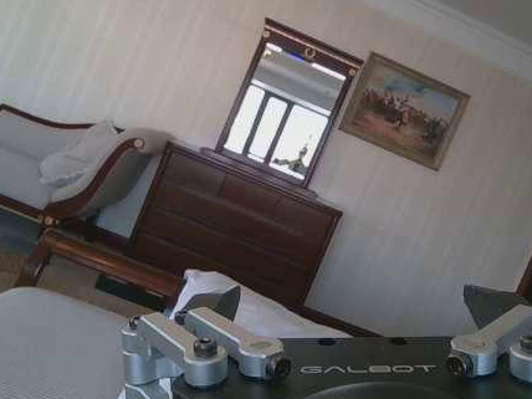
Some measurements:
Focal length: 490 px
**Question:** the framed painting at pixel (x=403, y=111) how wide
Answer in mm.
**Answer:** 782 millimetres.

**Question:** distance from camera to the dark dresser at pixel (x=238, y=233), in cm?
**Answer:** 301.7 centimetres.

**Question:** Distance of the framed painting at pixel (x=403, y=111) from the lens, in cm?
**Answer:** 352.8 centimetres.

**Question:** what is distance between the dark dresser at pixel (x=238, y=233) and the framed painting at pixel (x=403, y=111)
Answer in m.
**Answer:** 1.462 metres.

